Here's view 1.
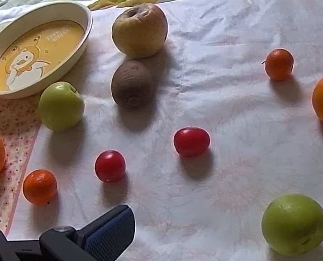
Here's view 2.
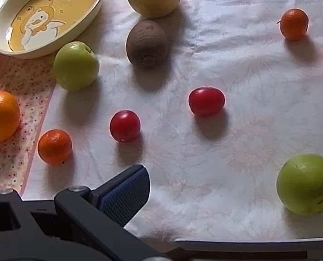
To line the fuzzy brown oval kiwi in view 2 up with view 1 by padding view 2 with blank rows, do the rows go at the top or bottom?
top
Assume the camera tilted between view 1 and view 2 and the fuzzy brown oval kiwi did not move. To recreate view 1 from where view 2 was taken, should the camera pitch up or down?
up
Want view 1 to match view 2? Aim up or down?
down
